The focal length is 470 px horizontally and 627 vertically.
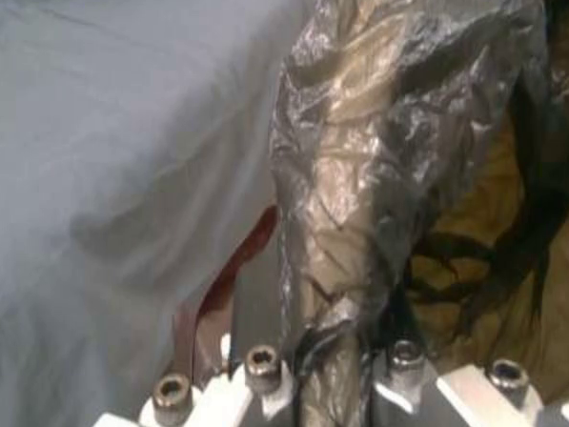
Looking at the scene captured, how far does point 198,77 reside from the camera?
0.532m

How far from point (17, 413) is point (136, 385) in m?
0.107

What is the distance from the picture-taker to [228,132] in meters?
0.563

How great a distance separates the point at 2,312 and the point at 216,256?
27.7 cm

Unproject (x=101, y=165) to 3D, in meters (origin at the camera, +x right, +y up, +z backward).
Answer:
(-0.163, 0.031, -0.406)

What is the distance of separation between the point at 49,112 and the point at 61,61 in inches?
4.53

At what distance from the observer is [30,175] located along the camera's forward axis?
389 millimetres

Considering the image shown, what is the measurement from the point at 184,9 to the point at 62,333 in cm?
44.9

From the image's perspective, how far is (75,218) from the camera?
366mm

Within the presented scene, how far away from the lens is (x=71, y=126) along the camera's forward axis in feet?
1.468

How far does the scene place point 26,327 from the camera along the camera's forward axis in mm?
324

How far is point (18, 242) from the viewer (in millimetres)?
336

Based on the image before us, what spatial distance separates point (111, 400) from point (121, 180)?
0.144m

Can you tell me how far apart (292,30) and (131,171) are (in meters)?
0.395

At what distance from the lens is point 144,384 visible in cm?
42.9

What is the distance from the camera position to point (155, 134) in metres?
0.455

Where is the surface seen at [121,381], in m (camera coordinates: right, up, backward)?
(-0.145, -0.112, -0.400)

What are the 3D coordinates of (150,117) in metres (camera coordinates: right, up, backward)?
(-0.136, 0.071, -0.464)
